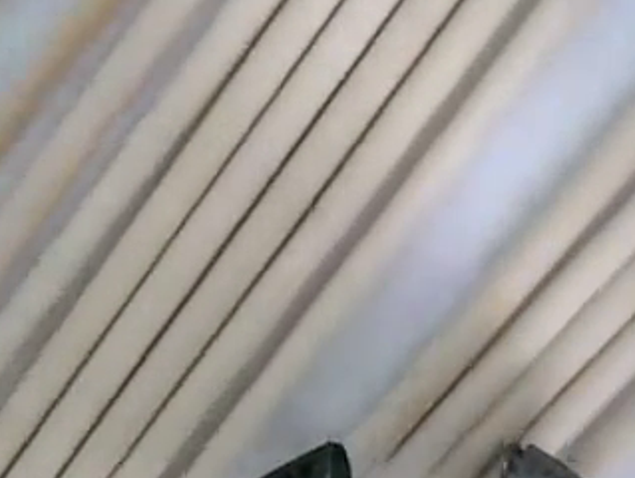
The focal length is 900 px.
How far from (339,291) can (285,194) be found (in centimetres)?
1.6

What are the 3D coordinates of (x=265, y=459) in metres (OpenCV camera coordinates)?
(-0.008, 0.034, 0.137)

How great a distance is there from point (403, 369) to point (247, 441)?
2.6 cm

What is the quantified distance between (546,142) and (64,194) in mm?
71

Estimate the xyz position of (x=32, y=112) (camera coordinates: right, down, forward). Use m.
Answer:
(-0.041, -0.018, 0.138)

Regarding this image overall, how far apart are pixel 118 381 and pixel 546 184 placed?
0.229ft

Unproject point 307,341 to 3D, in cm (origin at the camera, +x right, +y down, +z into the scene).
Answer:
(-0.2, 1.5, 13.4)

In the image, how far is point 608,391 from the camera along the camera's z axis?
130 mm

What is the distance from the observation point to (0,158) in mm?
139

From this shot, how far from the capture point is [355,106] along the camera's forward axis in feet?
0.43

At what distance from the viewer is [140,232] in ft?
0.45

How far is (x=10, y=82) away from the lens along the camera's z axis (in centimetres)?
13.8

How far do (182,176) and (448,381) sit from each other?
50 mm

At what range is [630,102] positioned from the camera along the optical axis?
12.7cm

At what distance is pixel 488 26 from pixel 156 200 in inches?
2.12

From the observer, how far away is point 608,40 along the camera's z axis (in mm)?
127

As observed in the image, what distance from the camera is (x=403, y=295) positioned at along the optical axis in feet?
0.44

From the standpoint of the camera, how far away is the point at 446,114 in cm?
13.2
